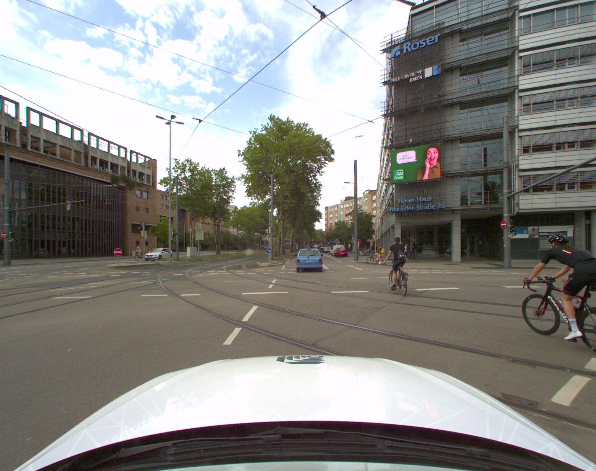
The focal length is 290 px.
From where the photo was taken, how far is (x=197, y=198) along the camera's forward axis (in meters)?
38.2

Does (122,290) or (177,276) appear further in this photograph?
(177,276)

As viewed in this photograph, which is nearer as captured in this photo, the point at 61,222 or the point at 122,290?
the point at 122,290

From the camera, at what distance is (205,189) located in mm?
39027

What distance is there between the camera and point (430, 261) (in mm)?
28216

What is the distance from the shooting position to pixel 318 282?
12.5 meters

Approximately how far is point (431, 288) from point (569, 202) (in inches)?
835

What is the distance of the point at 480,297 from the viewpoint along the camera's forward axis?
27.9 ft

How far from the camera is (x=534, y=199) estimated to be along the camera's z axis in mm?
23491

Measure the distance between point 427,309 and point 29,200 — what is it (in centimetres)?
4744

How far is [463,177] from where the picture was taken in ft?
88.5

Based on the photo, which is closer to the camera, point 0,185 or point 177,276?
point 177,276

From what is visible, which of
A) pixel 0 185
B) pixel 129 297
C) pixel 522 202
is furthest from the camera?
pixel 0 185

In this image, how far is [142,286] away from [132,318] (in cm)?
629

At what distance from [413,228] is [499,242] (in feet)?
29.5

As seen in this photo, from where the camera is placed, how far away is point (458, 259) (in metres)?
26.4

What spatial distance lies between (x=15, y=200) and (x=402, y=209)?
1755 inches

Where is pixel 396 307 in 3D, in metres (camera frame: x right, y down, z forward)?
(2.51, 1.81, 7.20)

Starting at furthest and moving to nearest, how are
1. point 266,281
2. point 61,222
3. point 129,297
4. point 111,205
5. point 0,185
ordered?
point 111,205
point 61,222
point 0,185
point 266,281
point 129,297

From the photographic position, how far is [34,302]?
850cm

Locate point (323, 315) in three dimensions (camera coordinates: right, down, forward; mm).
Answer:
(594, 1817, 6521)

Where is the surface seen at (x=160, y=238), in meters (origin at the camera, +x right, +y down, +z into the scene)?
(-34.58, 0.71, 71.80)

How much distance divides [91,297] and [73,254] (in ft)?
129
